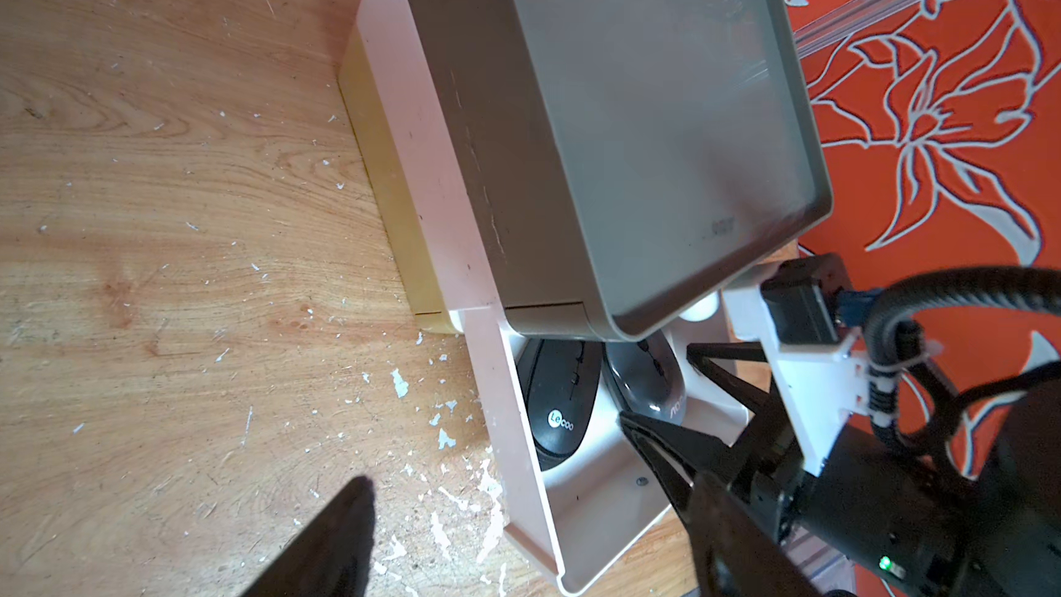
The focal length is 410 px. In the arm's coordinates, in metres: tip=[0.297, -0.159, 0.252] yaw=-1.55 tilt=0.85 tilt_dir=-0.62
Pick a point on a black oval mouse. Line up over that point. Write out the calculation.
Black oval mouse: pixel (555, 403)
Where the gripper would land: (339, 394)
Error right in the image ≈ 0.124 m
Error up in the image ≈ -0.006 m
Image right, in the arm's axes = (cos(yaw), sin(yaw)) = (cos(-1.55), sin(-1.55)) = (0.021, -1.000)
Image up, in the arm's axes = (-sin(yaw), cos(yaw)) = (1.000, 0.021)
Move = error right · image right + error up · image up = 0.124 · (0.021, -1.000) + (-0.006) · (1.000, 0.021) = (-0.003, -0.124) m
Target = tip + move = (0.297, -0.159) + (-0.003, -0.124) = (0.294, -0.283) m
Length of the move = √((-0.003)² + (-0.124)²) = 0.124 m
Lined up before the move (within 0.02 m)? 0.124 ≥ 0.02, so no
